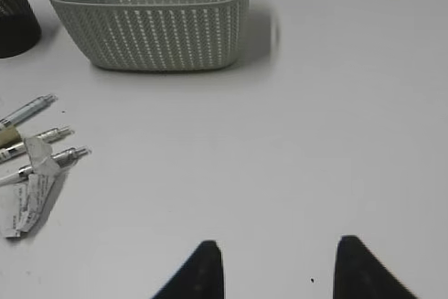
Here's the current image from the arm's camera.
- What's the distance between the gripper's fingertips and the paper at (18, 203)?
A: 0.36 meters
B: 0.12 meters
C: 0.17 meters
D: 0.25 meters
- A: 0.36 meters
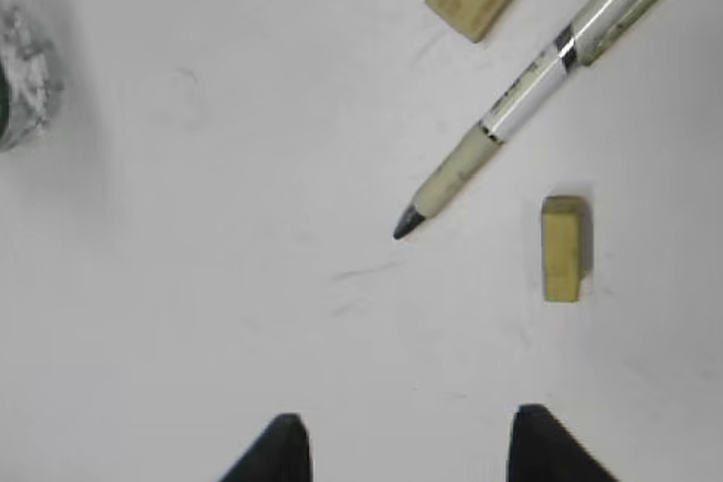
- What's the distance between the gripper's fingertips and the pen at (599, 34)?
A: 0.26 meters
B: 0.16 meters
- B: 0.16 meters
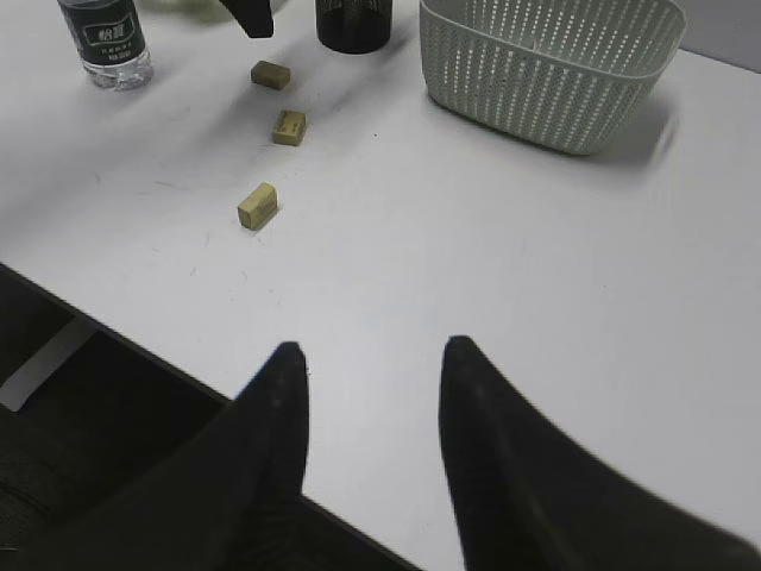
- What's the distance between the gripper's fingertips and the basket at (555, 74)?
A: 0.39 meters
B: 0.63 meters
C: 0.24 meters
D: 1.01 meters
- A: 0.39 meters
